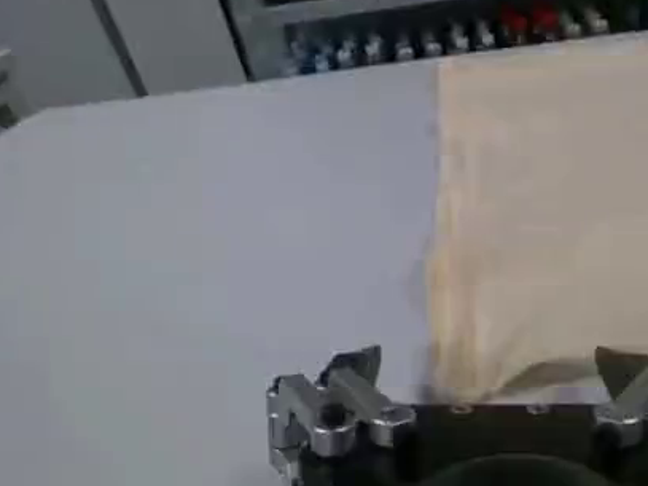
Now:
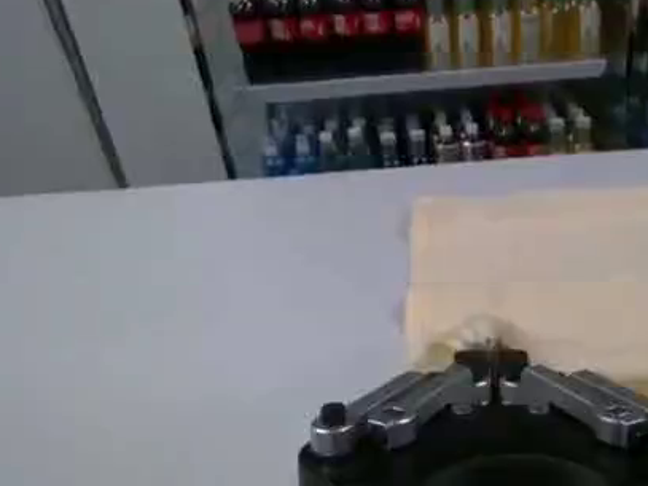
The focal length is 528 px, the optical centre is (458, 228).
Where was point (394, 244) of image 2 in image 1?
[409, 123]
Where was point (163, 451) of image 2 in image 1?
[227, 274]
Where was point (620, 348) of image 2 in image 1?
[606, 188]
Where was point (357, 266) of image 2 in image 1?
[377, 141]
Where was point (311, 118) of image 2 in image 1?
[328, 39]
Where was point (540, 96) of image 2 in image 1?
[556, 3]
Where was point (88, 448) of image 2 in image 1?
[169, 275]
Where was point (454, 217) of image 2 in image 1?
[463, 99]
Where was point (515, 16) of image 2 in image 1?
out of view
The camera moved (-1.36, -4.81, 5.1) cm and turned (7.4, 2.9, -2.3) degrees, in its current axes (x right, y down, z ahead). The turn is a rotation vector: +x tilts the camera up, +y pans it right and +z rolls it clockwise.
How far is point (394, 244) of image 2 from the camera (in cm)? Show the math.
Same point in image 1: (409, 123)
Lens distortion: small
Without the rotation = (409, 123) rotated by (-7.4, -2.9, 2.3) degrees = (386, 190)
Parallax in y = 190 − 244 = -54 px
Pixels from centre = 190 − 228 = -38 px
Depth = (focal length × move down − pixels from centre × move ahead) ÷ parallax = (528 × (-4.81) − (-38) × 5.1) ÷ (-54) = (-2539.68 − (-193.8)) ÷ (-54) = -2345.88 ÷ (-54) = 43.4 cm
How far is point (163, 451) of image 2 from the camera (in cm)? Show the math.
Same point in image 1: (227, 274)
Lens distortion: small
Without the rotation = (227, 274) rotated by (-7.4, -2.9, 2.3) degrees = (186, 336)
Parallax in y = 336 − 451 = -115 px
Pixels from centre = 336 − 228 = 108 px
Depth = (focal length × move down − pixels from centre × move ahead) ÷ parallax = (528 × (-4.81) − 108 × 5.1) ÷ (-115) = (-2539.68 − 550.8) ÷ (-115) = -3090.48 ÷ (-115) = 26.9 cm
